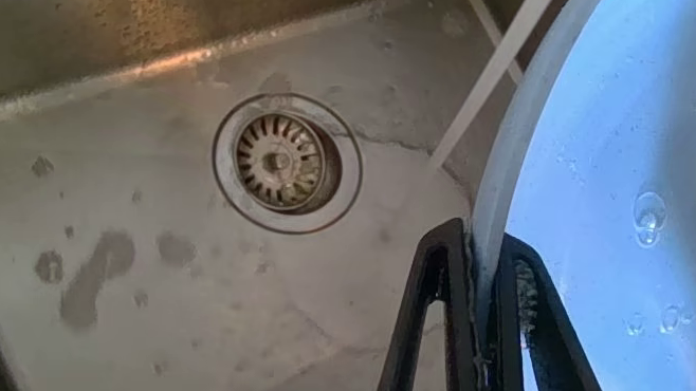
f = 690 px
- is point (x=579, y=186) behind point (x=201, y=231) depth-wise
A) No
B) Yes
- A
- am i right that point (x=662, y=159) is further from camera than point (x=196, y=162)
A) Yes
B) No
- B
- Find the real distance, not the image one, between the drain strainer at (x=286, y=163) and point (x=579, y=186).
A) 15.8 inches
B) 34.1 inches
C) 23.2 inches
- A
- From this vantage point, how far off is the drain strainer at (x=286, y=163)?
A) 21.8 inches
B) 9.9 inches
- A
